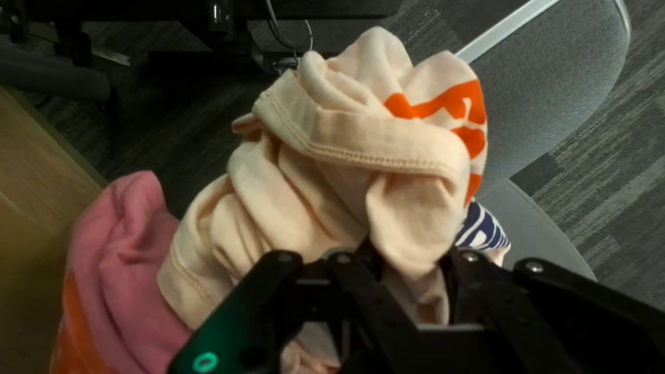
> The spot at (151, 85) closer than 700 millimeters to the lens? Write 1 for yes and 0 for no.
0
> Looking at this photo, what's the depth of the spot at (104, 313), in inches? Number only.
8.4
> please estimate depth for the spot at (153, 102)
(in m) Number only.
1.228
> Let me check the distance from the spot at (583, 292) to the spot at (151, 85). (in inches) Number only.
52.7
